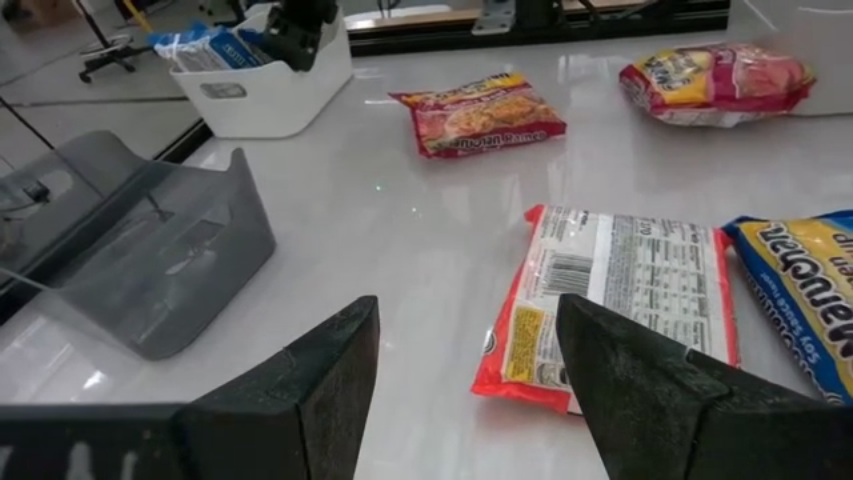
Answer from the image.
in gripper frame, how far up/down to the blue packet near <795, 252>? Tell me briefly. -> It's 2.2 cm down.
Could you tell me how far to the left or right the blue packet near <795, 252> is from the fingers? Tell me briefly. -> It's 17.5 cm right.
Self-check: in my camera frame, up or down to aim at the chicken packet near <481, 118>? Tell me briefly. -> Up, in the camera frame.
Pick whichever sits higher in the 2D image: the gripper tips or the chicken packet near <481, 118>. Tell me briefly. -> The chicken packet near <481, 118> is higher in the 2D image.
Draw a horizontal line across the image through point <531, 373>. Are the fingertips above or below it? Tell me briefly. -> The fingertips appear above point <531, 373> in the image.
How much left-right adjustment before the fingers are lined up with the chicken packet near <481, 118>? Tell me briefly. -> Approximately 3.4 cm right.
